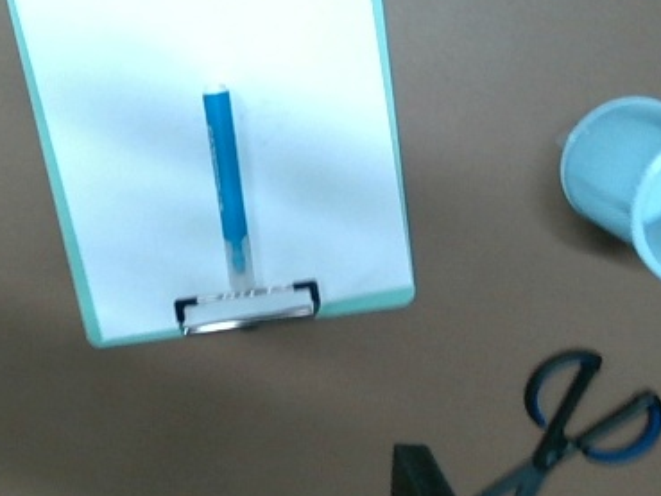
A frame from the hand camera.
The blue marker at (228, 167) from the clipboard at (201, 65), distance? Tell me briefly.

I'd say 64 millimeters.

The spot at (549, 246) from the spot at (518, 436), distance? Tell me briefly.

I'd say 138 millimeters.

The spot at (316, 108) from the spot at (369, 106), distance? Tell me briefly.

I'd say 33 millimeters.

The spot at (111, 17) from the spot at (382, 280), distance? Tell me briefly.

I'd say 238 millimeters.

What distance is the clipboard at (201, 65) from the camera at? Tell me briefly.

Looks like 412 millimeters.

